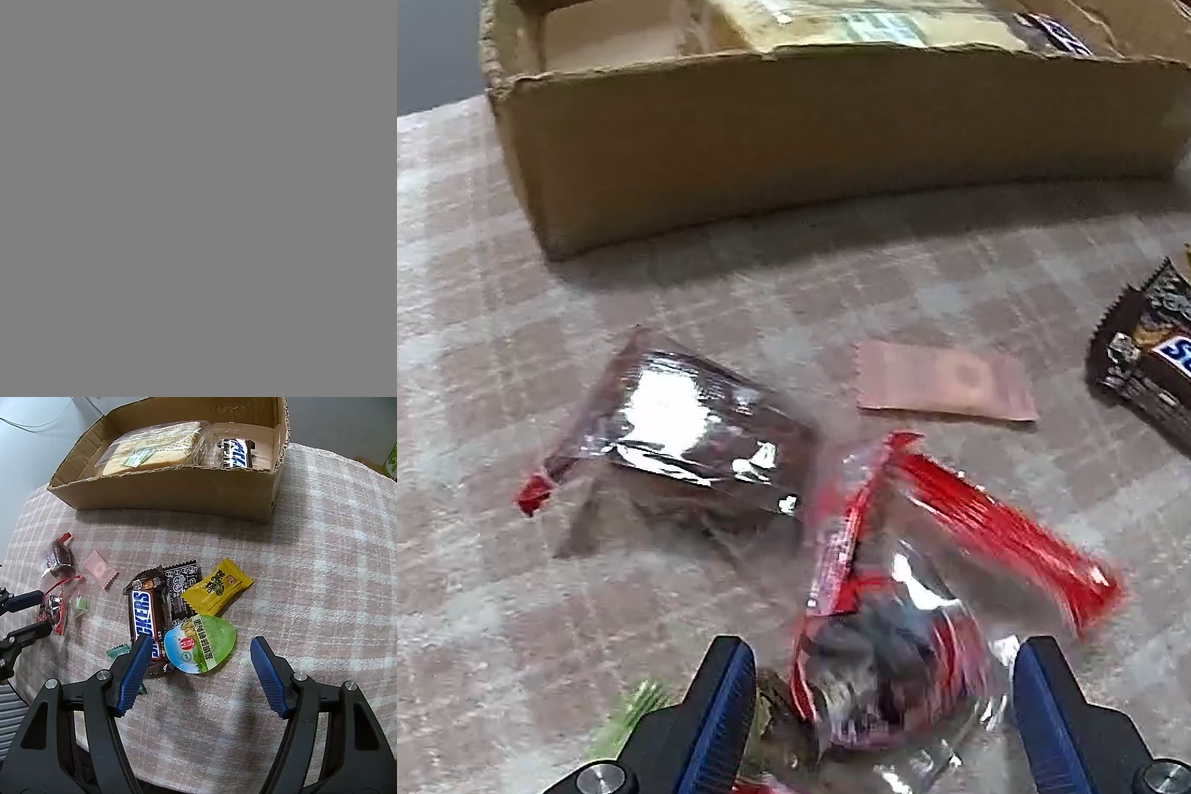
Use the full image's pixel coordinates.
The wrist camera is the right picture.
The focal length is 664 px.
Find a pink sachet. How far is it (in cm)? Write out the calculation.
Location: (946, 381)
Endpoints: (856, 374), (1029, 390)
Size in the image = √((1029 - 856)² + (390 - 374)²) = 174 px
Physical size ≈ 4.9 cm
Depth = focal length × physical size / size in the image = 664 × 4.9 / 174 = 18.7 cm
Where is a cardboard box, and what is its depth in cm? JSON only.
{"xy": [790, 123], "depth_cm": 15.4}
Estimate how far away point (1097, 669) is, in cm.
15.5
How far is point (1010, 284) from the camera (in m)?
0.200
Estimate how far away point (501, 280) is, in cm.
16.2
